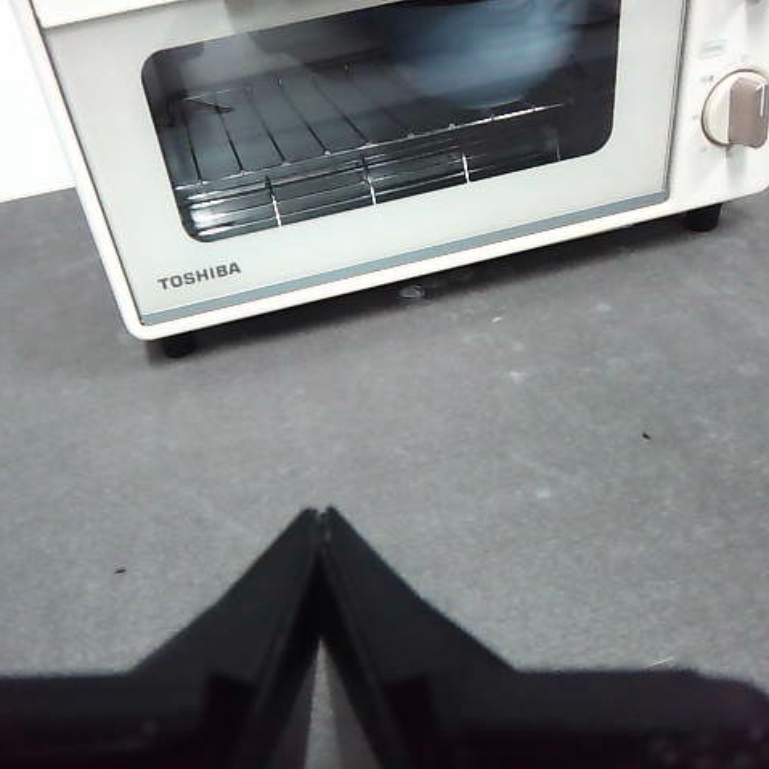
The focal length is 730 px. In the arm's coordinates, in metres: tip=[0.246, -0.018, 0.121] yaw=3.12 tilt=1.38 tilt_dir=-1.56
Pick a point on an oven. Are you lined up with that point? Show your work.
Oven: at (402, 158)
Going straight down, the gripper lands: below the image
Offset right in the image ≈ 0.038 m
Offset up in the image ≈ 0.270 m
Image right, in the arm's axes = (cos(yaw), sin(yaw)) = (cos(3.12), sin(3.12)) = (-1.000, 0.022)
Image up, in the arm's axes = (-sin(yaw), cos(yaw)) = (-0.022, -1.000)
Move = offset right × image right + offset up × image up = 0.038 × (-1.000, 0.022) + 0.270 × (-0.022, -1.000) = (-0.044, -0.269) m
New position = tip + move = (0.246, -0.018) + (-0.044, -0.269) = (0.202, -0.287) m
Length of the move = √((-0.044)² + (-0.269)²) = 0.273 m
Lined up (within 0.02 m)? 0.273 ≥ 0.02, so no
